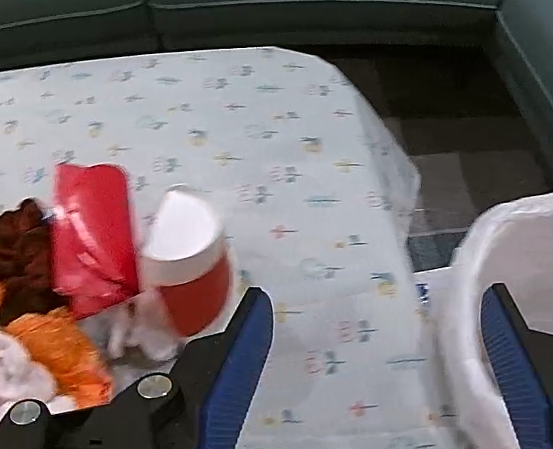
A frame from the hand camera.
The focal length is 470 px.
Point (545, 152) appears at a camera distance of 74.2 cm.
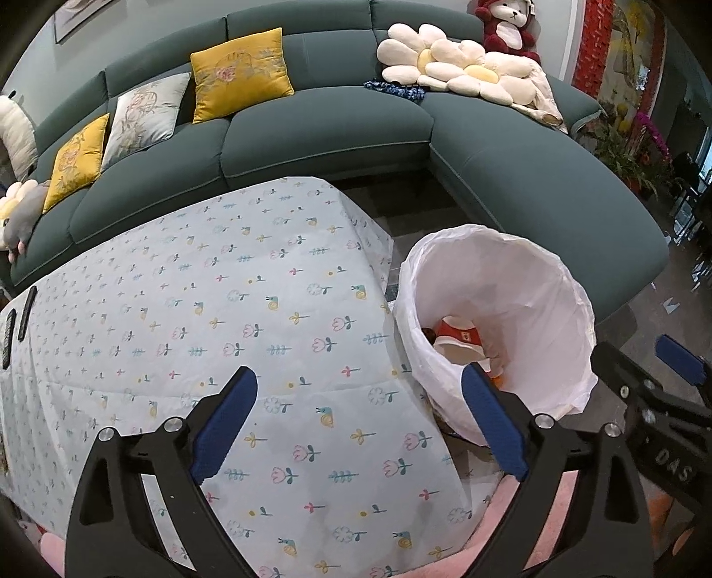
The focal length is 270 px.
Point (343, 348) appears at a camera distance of 26.0 cm.
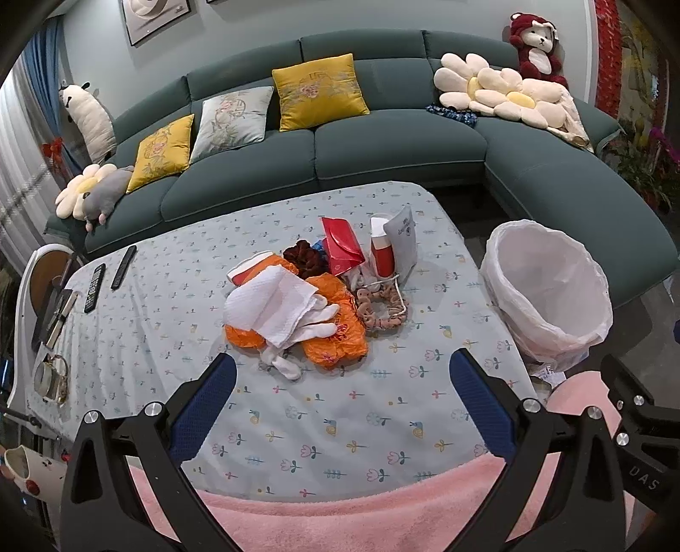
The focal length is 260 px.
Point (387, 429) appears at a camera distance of 24.9 cm.
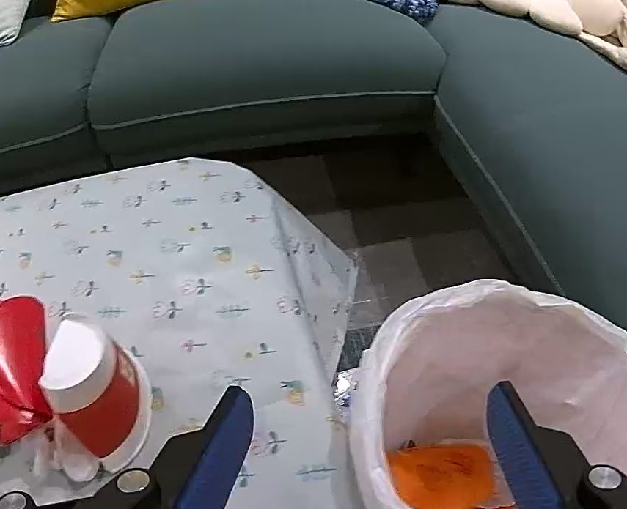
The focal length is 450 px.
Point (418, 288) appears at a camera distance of 91.3 cm.
